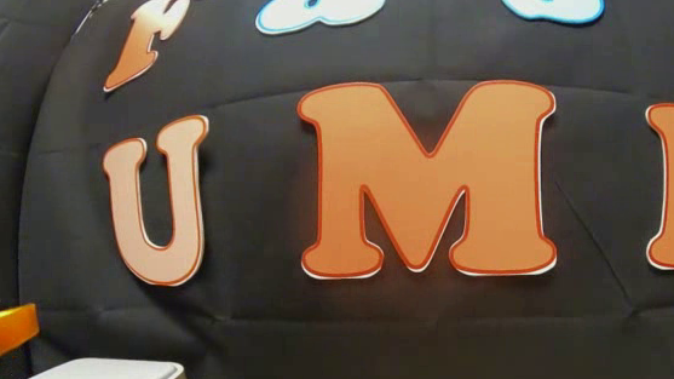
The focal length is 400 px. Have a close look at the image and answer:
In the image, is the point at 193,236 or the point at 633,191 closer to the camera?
the point at 633,191

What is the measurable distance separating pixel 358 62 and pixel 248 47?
0.307 m

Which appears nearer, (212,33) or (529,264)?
(529,264)

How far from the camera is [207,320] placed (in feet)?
2.895

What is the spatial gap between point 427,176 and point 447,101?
20.3 centimetres

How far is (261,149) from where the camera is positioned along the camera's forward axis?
0.903m

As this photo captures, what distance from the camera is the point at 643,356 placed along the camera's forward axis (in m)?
0.610

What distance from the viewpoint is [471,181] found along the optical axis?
0.762m

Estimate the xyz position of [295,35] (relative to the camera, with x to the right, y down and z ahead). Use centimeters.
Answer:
(-12.7, -44.7, 92.8)

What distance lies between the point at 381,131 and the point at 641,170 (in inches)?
23.28

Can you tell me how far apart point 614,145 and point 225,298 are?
0.979 meters

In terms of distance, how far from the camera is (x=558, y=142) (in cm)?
73.8

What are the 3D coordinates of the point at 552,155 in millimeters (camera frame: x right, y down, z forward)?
(443, -101, 737)

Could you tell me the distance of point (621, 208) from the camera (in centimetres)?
68.5

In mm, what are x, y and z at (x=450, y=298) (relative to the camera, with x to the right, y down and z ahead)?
(231, 252, 746)

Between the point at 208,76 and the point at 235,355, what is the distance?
2.618 feet

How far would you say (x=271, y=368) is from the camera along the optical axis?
0.827m

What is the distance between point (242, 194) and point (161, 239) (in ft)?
0.904

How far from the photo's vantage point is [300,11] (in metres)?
0.956

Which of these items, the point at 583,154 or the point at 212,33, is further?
the point at 212,33

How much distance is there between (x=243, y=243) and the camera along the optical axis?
2.895 feet
